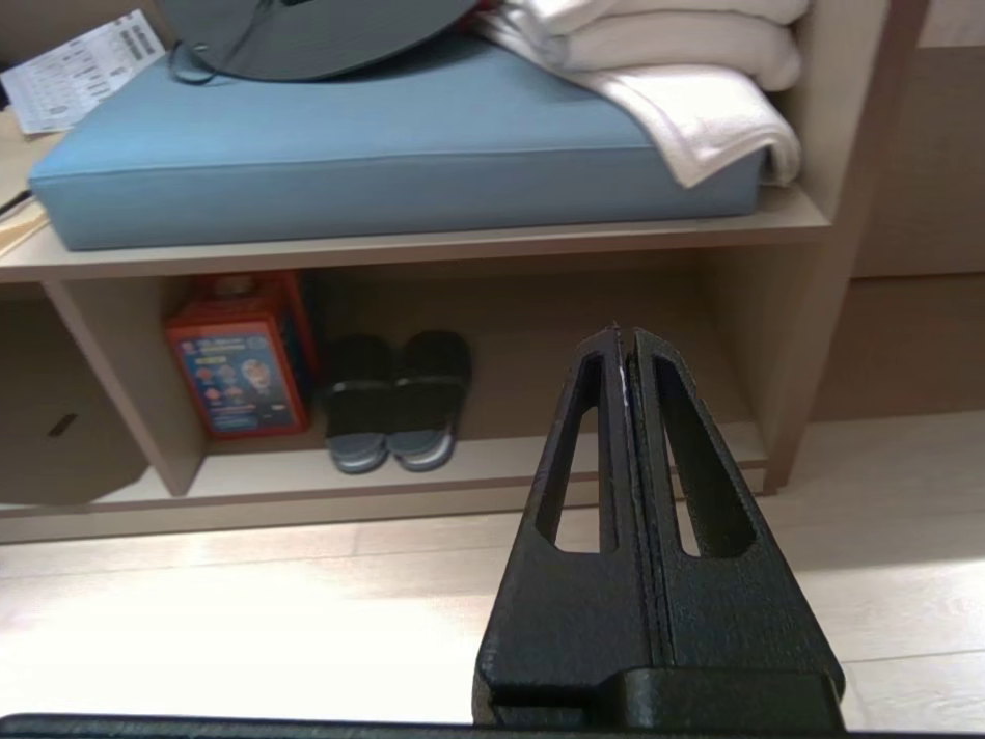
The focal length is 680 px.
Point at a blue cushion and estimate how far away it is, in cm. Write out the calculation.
Position in the image: (450, 141)
Edges: (48, 155), (635, 123)
Span in the image = √((635 − 48)² + (155 − 123)²) = 588 px
Actual span ≈ 56.9 cm
Distance from the camera = focal length × actual span ÷ span in the image = 680 × 56.9 ÷ 588 = 65.8 cm
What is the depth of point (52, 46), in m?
0.979
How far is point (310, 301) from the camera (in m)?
1.059
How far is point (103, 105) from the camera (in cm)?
71.7
